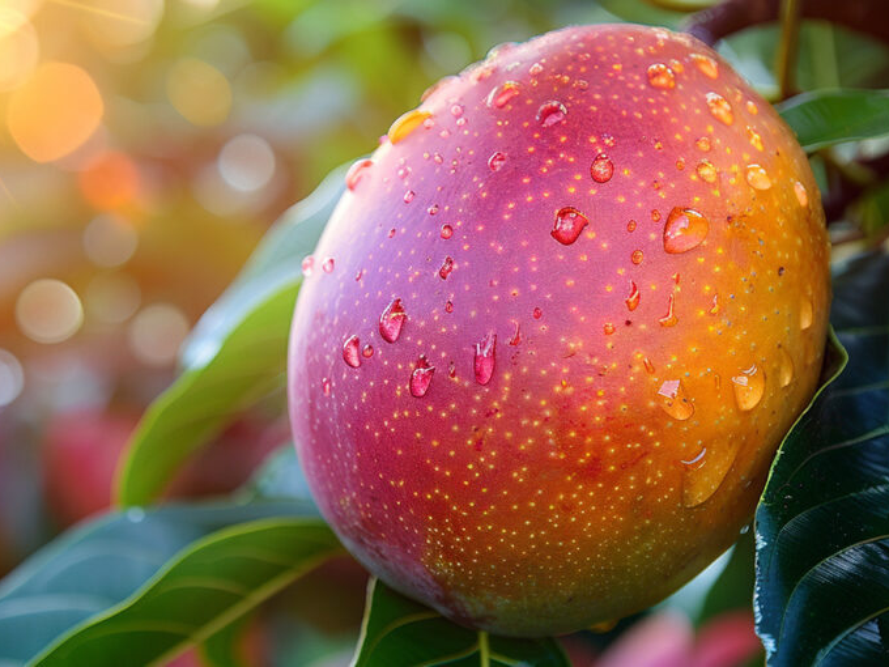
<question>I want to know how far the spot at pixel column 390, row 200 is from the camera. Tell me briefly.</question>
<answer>Around 24.0 centimeters.</answer>
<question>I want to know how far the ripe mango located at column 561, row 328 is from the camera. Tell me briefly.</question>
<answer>Around 22.5 centimeters.</answer>
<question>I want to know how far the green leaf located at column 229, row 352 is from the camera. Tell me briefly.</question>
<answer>Around 30.8 centimeters.</answer>
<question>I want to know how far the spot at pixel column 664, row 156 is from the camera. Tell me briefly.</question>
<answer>Around 23.1 centimeters.</answer>
